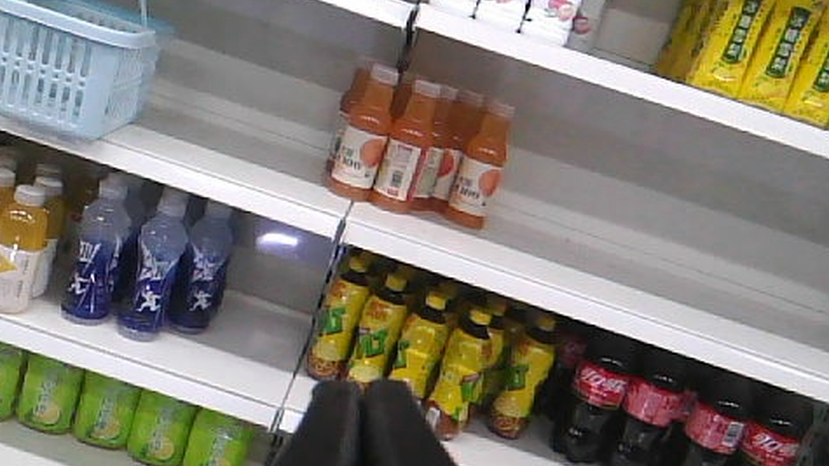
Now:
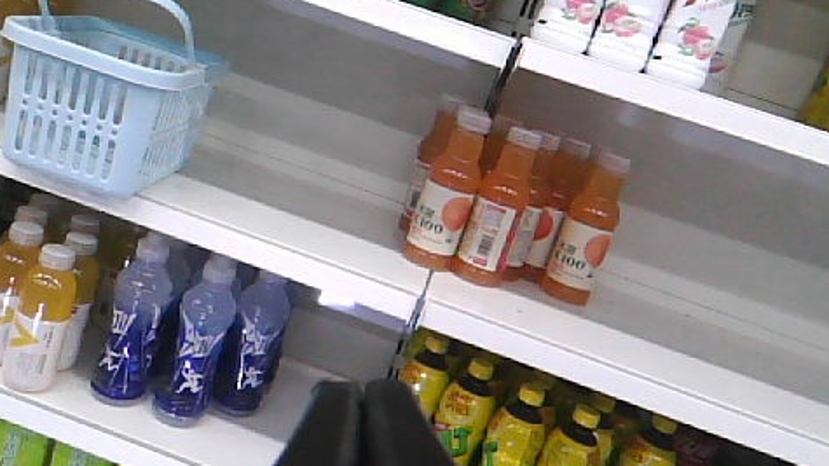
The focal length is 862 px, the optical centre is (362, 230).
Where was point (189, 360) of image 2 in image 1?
[148, 283]
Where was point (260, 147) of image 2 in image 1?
[202, 103]
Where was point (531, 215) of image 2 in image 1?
[434, 154]
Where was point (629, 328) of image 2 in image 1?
[515, 246]
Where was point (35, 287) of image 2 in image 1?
[12, 222]
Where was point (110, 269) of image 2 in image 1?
[72, 213]
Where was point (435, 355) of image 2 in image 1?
[357, 273]
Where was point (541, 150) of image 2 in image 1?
[442, 99]
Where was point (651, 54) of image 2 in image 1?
[525, 17]
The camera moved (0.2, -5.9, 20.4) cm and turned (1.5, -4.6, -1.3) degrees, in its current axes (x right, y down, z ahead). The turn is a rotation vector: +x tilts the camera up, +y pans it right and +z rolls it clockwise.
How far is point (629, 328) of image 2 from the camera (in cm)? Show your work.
Match in image 1: (515, 246)
Lens distortion: small
Corrected for the turn = (515, 246) rotated by (-1.5, 4.6, 1.3) degrees = (587, 273)
Shift in y = 273 − 328 = -55 px
Pixels from centre = 273 − 230 = 43 px
Depth = (focal length × move down − pixels from centre × move ahead) ÷ shift = (862 × (-5.9) − 43 × 20.4) ÷ (-55) = (-5085.8 − 877.2) ÷ (-55) = -5963 ÷ (-55) = 108.4 cm
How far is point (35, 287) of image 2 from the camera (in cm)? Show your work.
Match in image 1: (12, 222)
Lens distortion: small
Corrected for the turn = (12, 222) rotated by (-1.5, 4.6, 1.3) degrees = (90, 238)
Shift in x = 90 − 35 = 55 px
Pixels from centre = 90 − 362 = -272 px
Depth = (focal length × move right − pixels from centre × move ahead) ÷ shift = (862 × 0.2 − (-272) × 20.4) ÷ 55 = (172.4 − (-5548.8)) ÷ 55 = 5721.2 ÷ 55 = 104.0 cm
